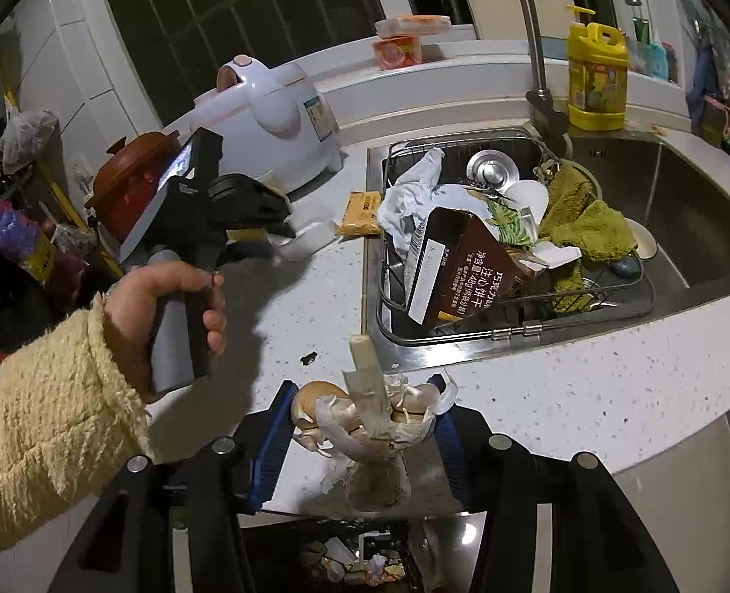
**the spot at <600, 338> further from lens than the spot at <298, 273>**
No

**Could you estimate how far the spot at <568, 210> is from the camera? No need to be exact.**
30cm

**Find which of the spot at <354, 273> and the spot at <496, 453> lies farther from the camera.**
The spot at <354, 273>

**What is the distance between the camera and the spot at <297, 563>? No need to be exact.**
61cm

